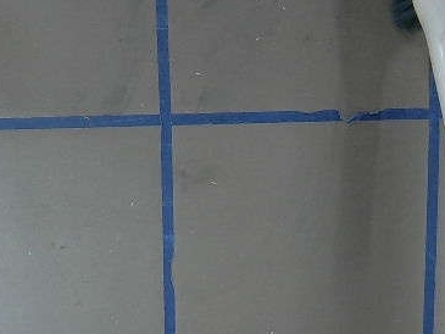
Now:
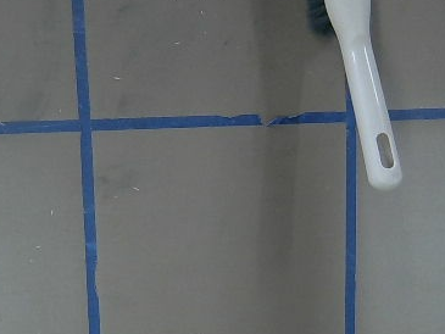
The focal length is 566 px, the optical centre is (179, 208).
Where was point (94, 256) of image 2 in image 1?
[171, 248]
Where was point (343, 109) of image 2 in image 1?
[425, 105]
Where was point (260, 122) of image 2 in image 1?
[340, 118]
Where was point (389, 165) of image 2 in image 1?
out of view
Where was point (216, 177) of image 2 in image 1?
[294, 173]
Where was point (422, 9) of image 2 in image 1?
out of view
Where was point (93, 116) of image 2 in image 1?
[173, 111]
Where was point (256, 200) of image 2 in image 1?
[334, 197]
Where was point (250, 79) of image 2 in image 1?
[331, 75]
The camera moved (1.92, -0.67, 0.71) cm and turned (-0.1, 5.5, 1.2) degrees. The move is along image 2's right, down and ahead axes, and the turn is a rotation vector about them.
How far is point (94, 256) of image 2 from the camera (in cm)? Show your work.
Same point in image 1: (171, 248)
Lens distortion: small
Without the rotation = (171, 248) rotated by (0.1, -5.5, -1.2) degrees = (117, 248)
Disparity in x = 117 - 94 = 23 px
Pixels from centre = 117 - 179 = -62 px
Depth = (focal length * move right - pixels from centre * move ahead) / disparity = (566 * 1.92 - (-62) * 0.71) / 23 = (1086.72 - (-44.02)) / 23 = 1130.74 / 23 = 49.2 cm
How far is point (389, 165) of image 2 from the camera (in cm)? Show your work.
Same point in image 1: out of view, so can't triangulate
Depth by eye ~ 43.9 cm
